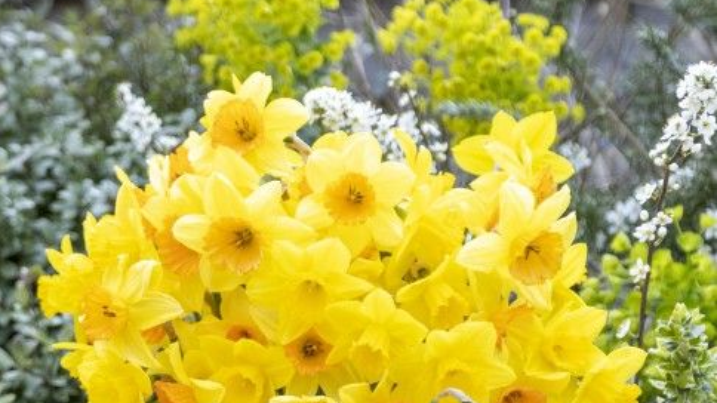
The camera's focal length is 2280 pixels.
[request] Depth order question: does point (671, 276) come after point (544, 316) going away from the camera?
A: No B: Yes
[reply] B: Yes
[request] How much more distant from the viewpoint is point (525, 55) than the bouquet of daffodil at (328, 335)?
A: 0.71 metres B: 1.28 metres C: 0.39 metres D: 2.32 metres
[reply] A: 0.71 metres
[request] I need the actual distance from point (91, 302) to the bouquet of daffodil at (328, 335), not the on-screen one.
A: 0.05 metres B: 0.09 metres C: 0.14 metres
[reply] C: 0.14 metres
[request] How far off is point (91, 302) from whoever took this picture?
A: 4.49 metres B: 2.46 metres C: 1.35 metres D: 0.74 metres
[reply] C: 1.35 metres
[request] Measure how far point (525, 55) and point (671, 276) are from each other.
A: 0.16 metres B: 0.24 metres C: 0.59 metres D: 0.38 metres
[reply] D: 0.38 metres
